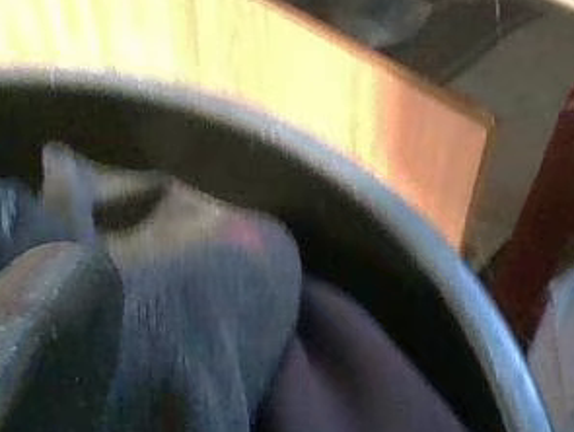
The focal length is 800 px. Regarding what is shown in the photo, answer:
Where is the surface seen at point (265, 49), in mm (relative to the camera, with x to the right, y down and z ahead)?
(-18, -141, 670)

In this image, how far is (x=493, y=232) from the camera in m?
0.55

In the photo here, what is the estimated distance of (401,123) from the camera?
1.887ft

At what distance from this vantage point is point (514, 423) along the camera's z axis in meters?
0.16

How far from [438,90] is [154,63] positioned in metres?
0.38

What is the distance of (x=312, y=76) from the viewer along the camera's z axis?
25.09 inches

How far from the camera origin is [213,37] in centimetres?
71.9

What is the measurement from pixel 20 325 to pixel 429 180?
1.710ft

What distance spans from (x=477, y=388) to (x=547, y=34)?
29.3 cm

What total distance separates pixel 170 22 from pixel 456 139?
1.136ft

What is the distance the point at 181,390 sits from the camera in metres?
0.13

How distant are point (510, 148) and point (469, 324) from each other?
1.082 feet

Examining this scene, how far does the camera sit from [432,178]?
0.57 meters

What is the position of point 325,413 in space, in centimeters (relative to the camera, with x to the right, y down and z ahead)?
(0.7, 3.7, 15.0)

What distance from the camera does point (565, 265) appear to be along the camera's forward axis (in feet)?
1.62

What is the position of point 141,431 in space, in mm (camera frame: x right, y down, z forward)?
(-23, 34, 127)

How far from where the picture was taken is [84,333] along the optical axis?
0.09m

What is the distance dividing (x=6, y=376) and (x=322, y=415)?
88 mm
